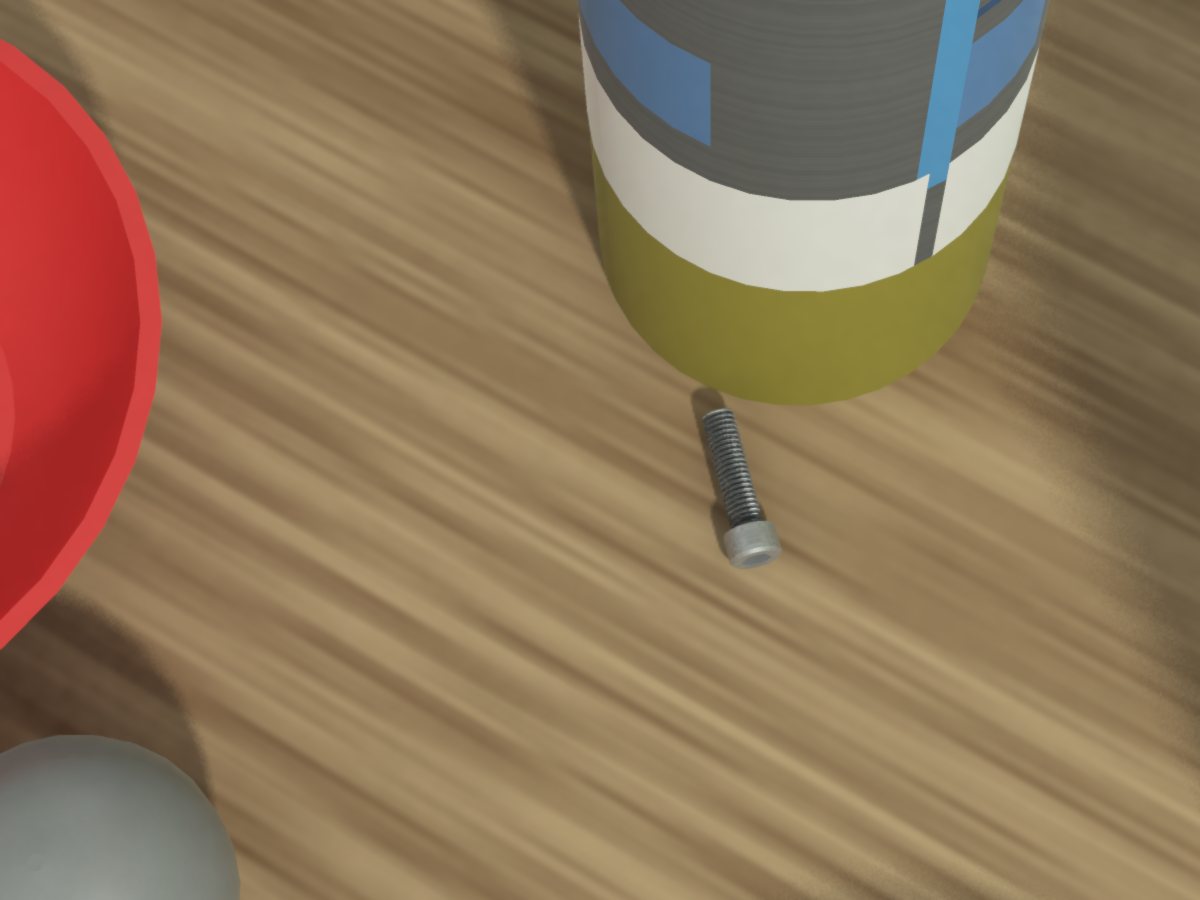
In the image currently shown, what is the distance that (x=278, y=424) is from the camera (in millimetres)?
380

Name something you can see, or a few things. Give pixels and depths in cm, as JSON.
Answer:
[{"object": "bolt", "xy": [739, 495], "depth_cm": 36.6}]

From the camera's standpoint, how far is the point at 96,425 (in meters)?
0.36

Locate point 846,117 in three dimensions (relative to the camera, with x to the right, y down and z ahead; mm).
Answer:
(29, -39, 296)

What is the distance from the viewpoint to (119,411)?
0.35m

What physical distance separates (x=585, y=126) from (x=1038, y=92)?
0.233 ft

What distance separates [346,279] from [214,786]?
8.1cm

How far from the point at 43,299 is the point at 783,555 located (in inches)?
4.58

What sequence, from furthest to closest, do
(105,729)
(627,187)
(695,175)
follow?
(105,729)
(627,187)
(695,175)

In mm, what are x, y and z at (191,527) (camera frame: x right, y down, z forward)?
(-60, 11, 374)

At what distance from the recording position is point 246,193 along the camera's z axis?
1.294 ft

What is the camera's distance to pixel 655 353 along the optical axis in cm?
38.2

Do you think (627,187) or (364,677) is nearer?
(627,187)

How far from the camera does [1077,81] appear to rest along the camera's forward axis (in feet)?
1.30

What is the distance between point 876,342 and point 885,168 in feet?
0.18

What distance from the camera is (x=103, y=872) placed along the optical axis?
313 millimetres

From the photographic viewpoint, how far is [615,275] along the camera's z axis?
0.38 m

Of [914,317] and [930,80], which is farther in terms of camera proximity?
[914,317]
